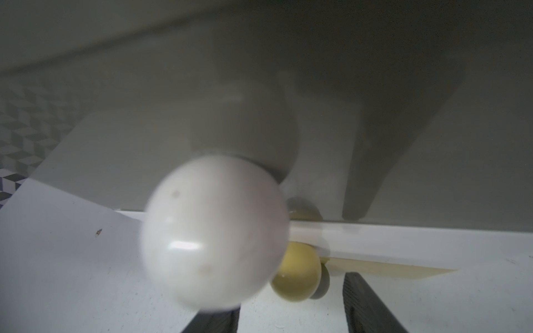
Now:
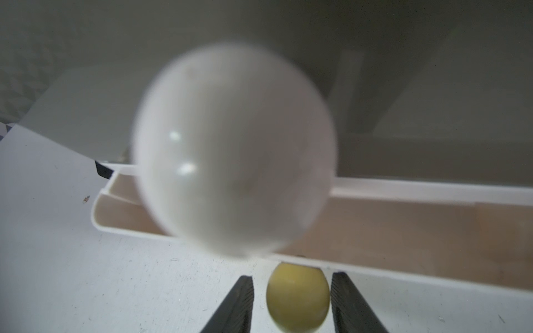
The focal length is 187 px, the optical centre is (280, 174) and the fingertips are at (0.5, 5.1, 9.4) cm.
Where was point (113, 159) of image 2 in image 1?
[126, 207]
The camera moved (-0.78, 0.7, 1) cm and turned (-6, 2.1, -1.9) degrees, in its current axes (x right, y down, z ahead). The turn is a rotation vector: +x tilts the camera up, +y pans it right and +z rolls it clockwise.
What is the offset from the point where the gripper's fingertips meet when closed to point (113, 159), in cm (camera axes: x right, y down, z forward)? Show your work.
In image 1: (126, 207)
Lens distortion: small, but non-square pixels can throw off triangulation
Depth by eye: about 7.5 cm
Right of the camera = (x - centre x) * depth / focal length = (113 - 280) * 7.5 / 187 = -6.7 cm
Down from the camera = (y - centre y) * depth / focal length = (159 - 174) * 7.5 / 187 = -0.6 cm
Offset = (right, down, depth) - fingertips = (-6.7, -0.6, 7.5) - (0.5, 5.1, 9.4) = (-7.2, -5.7, -1.9) cm
Would closing now pinch that exact spot? no
